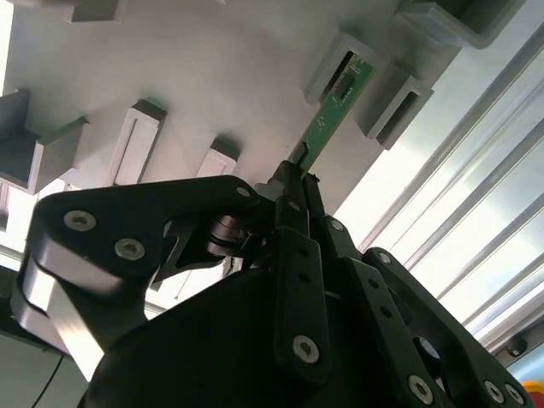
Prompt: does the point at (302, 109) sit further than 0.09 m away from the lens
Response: yep

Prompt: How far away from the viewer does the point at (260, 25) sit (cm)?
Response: 16.6 cm

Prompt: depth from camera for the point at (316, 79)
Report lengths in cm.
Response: 17.0 cm

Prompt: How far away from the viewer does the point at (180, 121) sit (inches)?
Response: 7.6 in

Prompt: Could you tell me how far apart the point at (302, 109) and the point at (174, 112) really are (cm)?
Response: 7.2 cm

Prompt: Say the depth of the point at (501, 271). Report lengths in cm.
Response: 24.9 cm

